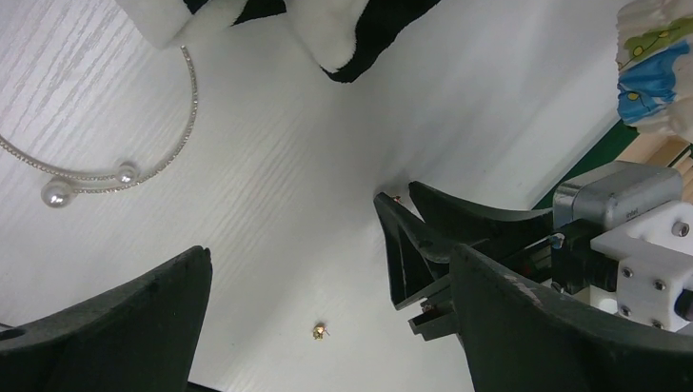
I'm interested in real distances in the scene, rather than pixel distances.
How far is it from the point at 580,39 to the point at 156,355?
35.3 centimetres

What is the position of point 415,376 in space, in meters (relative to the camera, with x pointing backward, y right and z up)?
(-0.401, 0.067, -0.176)

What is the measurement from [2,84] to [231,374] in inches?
9.59

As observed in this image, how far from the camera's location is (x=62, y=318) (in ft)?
0.268

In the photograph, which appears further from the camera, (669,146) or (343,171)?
(669,146)

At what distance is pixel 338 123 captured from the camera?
27.2cm

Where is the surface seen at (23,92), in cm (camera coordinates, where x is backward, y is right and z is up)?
(-20.2, -16.4, 5.2)

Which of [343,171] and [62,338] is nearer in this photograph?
[62,338]

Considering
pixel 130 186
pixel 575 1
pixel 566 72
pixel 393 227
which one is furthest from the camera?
pixel 566 72

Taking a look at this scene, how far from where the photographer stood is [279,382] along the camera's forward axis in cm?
33.9

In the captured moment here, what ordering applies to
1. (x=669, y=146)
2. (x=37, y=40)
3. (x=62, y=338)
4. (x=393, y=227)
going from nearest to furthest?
(x=62, y=338) → (x=37, y=40) → (x=393, y=227) → (x=669, y=146)

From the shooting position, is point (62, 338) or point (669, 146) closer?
point (62, 338)

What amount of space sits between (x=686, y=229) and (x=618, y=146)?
23.8 centimetres

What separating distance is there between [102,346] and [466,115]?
28.2 cm

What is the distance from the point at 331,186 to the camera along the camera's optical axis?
288 millimetres

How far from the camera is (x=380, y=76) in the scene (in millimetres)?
271

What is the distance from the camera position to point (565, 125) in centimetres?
34.7

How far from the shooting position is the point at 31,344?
0.061 m

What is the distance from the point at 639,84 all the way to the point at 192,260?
0.760ft

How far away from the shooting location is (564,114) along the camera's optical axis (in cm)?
34.2

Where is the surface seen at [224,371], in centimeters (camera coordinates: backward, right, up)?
(-31.4, -9.5, -13.7)

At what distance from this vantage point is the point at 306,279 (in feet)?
1.017

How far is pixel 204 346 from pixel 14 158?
0.568 feet
